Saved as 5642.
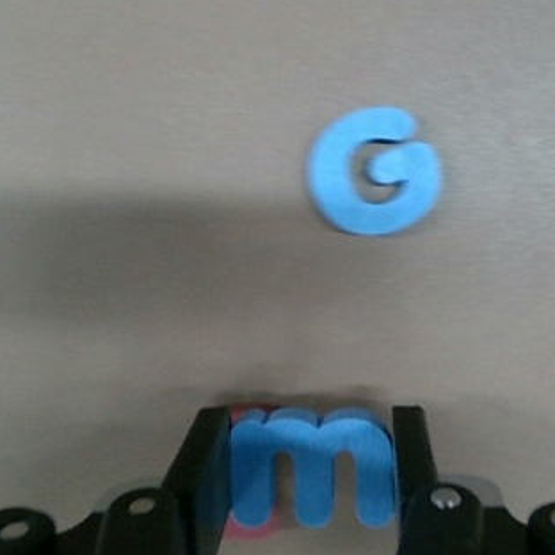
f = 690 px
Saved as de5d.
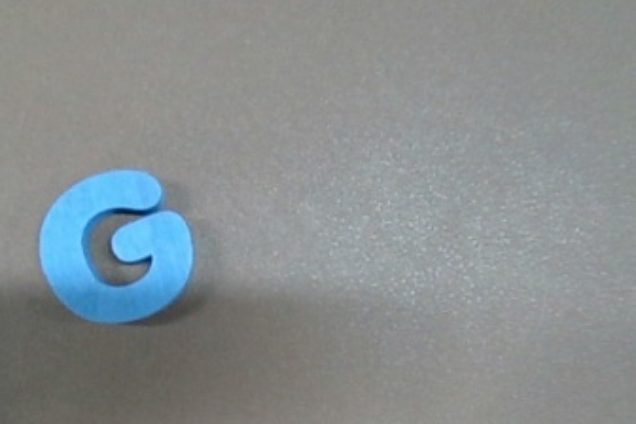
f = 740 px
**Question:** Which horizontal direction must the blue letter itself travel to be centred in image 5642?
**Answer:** Left.

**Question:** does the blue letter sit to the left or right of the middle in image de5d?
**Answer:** Left.

